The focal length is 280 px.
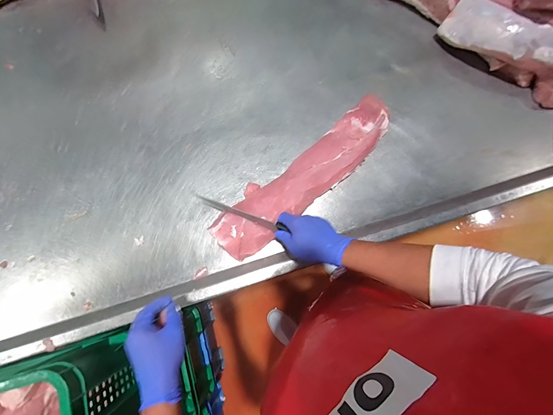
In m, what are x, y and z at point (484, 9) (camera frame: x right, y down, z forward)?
(0.520, -0.493, 0.694)

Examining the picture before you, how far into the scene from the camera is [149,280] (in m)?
0.624

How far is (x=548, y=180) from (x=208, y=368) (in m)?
1.245

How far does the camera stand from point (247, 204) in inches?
24.95

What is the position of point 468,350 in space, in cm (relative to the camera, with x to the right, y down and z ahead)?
(14.0, 10.4, 20.2)

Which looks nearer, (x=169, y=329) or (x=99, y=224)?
(x=169, y=329)

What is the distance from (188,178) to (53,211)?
12.66 inches

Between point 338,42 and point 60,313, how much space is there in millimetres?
952

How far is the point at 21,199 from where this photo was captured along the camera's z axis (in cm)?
65.4

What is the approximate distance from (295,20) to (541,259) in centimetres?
186.0

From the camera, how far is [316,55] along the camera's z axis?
0.756m

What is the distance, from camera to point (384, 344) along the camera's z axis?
0.253 m

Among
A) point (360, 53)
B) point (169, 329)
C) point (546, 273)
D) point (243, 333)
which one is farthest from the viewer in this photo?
point (243, 333)

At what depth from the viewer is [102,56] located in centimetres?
73.9

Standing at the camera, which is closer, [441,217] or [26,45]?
[441,217]

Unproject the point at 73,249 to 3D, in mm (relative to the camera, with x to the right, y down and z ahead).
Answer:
(-470, 96, 641)

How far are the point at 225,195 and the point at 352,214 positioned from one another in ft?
1.007

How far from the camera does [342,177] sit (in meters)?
0.661

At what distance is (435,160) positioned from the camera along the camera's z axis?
2.267ft

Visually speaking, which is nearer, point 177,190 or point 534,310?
point 534,310

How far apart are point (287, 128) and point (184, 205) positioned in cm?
32.2

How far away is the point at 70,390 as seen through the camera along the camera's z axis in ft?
1.448

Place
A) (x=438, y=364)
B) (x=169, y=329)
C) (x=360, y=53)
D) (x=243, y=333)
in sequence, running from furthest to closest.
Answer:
(x=243, y=333) > (x=360, y=53) > (x=169, y=329) > (x=438, y=364)
